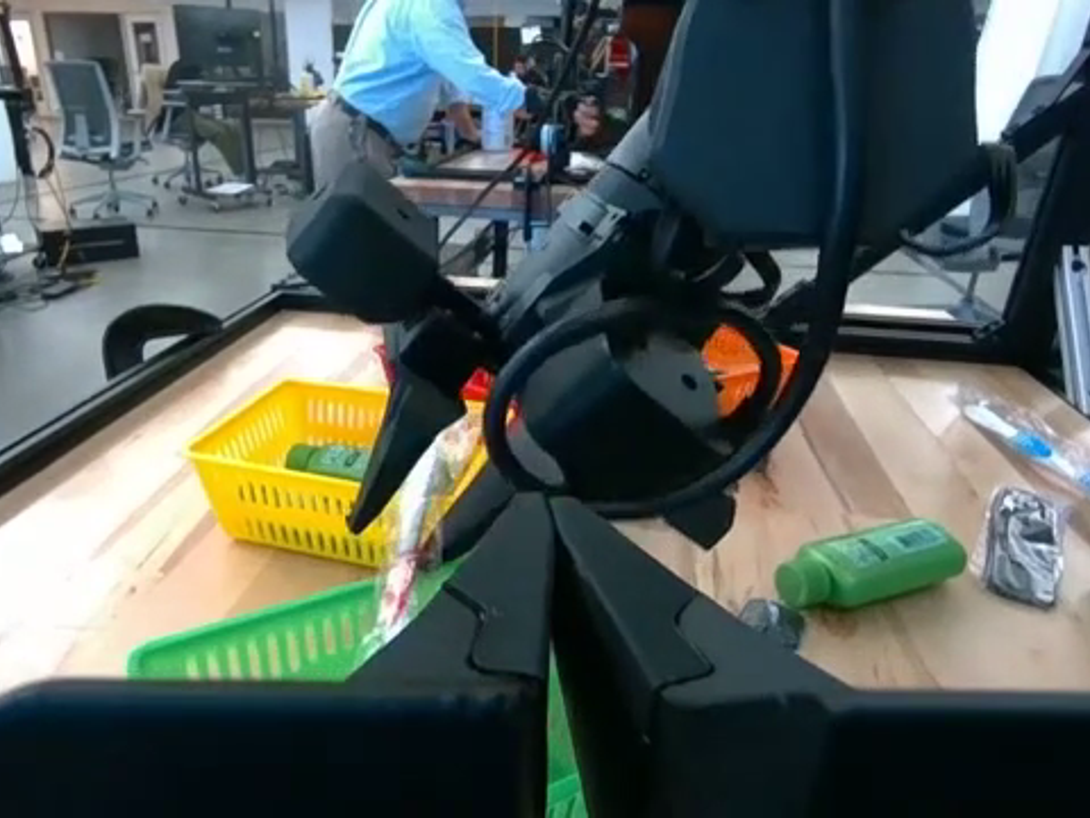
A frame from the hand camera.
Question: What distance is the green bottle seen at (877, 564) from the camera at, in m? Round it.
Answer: 0.36 m.

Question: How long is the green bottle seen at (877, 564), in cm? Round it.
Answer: 10 cm.

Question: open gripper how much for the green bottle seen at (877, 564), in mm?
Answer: 33 mm.

